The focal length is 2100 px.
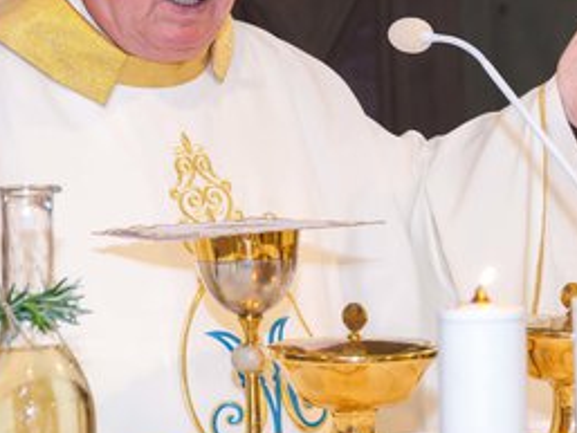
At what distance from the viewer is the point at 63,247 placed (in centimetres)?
327

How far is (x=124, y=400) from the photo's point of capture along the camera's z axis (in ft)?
10.5

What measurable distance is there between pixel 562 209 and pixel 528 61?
8099 millimetres

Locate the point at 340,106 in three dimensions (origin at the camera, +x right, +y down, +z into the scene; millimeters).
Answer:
(91, -194, 3704)

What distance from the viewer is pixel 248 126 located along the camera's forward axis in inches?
141

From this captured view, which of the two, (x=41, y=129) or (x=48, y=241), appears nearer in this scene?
(x=48, y=241)

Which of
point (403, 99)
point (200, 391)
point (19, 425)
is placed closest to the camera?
point (19, 425)

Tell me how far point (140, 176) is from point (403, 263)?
0.46 meters

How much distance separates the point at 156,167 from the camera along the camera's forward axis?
3.42 meters

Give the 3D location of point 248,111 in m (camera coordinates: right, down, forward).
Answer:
(-0.07, -0.18, 3.60)

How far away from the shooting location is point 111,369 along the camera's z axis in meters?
3.21

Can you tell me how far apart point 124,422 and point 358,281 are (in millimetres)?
509

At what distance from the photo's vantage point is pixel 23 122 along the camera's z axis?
336 centimetres

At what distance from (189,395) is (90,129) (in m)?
0.49

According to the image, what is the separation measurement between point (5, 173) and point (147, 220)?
239 millimetres

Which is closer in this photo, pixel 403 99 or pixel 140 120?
pixel 140 120

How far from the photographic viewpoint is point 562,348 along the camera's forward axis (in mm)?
2388

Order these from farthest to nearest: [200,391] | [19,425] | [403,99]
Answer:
[403,99]
[200,391]
[19,425]

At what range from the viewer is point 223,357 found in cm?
327

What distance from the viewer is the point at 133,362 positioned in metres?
3.22

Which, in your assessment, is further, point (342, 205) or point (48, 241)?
point (342, 205)

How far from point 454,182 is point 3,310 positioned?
4.91ft

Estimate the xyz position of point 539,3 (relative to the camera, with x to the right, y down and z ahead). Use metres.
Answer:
(1.34, -1.14, 11.15)
